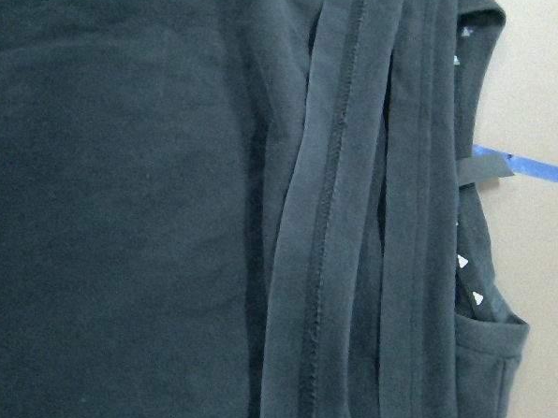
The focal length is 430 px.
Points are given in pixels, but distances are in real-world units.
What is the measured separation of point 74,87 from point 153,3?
0.188ft

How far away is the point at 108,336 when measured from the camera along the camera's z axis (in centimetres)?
17.9

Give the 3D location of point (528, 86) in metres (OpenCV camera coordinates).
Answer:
(0.149, -0.073, 0.260)

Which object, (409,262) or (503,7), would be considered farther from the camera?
(503,7)

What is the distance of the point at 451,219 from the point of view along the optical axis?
0.23 meters

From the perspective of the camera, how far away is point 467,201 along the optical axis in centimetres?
22.9

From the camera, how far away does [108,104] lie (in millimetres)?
197

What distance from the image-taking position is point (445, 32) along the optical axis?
0.24 m

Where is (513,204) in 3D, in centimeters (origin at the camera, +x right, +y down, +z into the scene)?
(12.9, -0.3, 24.0)

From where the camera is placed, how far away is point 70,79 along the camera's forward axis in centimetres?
19.6

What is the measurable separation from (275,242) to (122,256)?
0.07m

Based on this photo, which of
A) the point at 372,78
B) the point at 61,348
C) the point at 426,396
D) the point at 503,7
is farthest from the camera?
the point at 503,7

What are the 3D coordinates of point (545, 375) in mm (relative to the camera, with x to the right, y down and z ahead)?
(139, 87, 226)

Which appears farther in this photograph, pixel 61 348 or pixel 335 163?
pixel 335 163

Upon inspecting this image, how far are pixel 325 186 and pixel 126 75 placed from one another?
10.7cm

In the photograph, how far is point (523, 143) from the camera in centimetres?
25.1

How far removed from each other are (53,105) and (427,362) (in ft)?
0.69

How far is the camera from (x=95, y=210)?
187mm

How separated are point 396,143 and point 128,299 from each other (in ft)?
0.50

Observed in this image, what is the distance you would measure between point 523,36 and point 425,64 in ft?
0.27

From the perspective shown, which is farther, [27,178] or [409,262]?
[409,262]

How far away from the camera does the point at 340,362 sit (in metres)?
0.18

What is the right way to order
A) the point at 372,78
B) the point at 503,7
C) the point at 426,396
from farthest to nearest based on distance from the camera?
the point at 503,7 → the point at 372,78 → the point at 426,396
